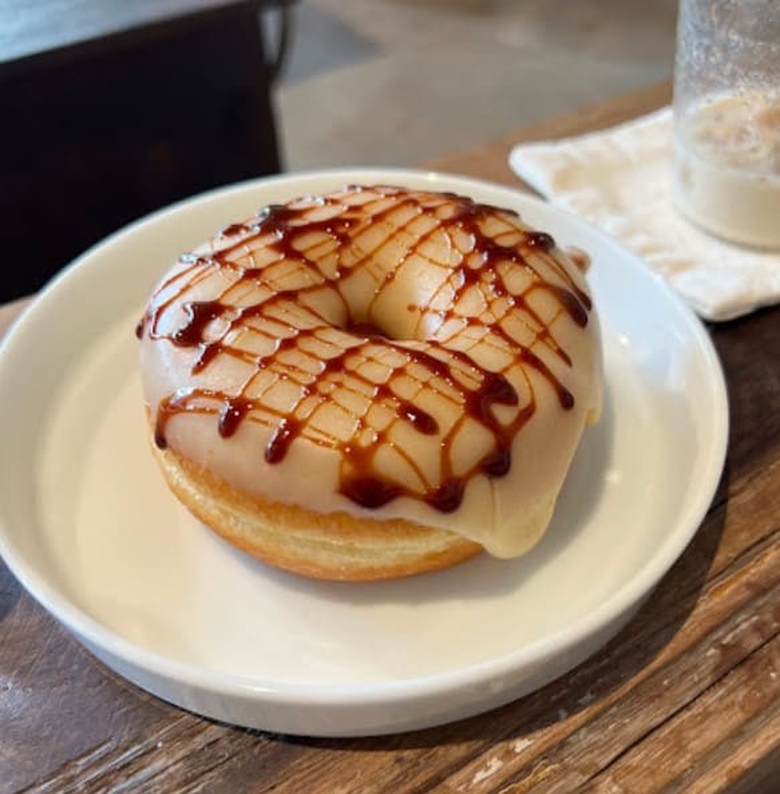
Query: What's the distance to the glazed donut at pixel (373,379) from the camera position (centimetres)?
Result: about 30.3 centimetres
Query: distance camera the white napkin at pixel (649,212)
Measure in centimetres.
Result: about 42.5 centimetres
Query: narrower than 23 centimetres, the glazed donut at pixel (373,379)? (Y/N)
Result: Y
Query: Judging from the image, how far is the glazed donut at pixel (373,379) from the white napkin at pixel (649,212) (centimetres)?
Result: about 15.2 centimetres
